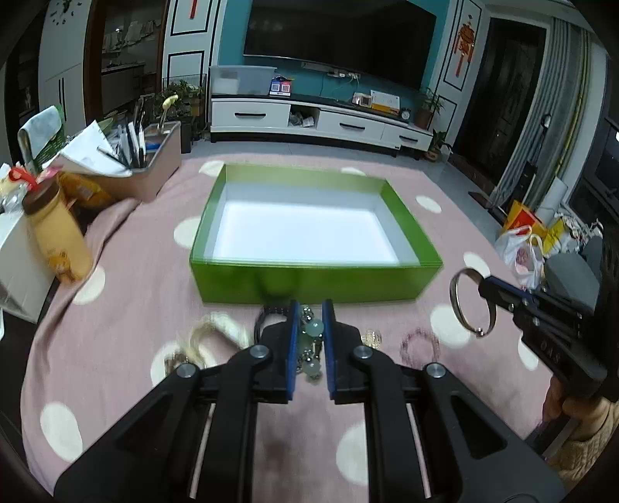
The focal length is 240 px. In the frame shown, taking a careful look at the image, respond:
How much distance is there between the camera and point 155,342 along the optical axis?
0.20 meters

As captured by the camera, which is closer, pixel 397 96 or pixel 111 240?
pixel 111 240

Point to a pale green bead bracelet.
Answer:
(312, 333)

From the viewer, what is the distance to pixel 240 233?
0.33m

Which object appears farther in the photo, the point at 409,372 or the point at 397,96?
the point at 397,96

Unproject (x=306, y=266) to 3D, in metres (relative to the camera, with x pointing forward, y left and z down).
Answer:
(0.216, 0.003, 0.019)

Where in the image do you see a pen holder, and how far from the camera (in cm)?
[147, 170], 31.8 cm

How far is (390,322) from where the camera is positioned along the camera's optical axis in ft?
0.88

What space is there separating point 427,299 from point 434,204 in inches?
12.61

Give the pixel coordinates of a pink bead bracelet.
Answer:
[420, 344]

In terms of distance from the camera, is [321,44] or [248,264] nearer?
[248,264]

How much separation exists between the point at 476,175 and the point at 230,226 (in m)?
2.85

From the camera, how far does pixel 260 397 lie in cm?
6.0

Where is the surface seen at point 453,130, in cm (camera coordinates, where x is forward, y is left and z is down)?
(225.1, -175.1, -139.6)

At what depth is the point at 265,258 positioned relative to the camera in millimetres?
309

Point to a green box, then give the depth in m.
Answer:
[317,278], 0.229 m

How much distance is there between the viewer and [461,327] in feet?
0.90

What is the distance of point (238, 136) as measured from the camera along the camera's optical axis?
1.69 m

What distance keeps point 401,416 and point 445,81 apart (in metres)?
2.90

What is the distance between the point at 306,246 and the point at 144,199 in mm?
303

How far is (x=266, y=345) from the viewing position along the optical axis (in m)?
0.08

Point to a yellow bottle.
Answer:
(58, 236)

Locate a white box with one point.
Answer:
(16, 263)
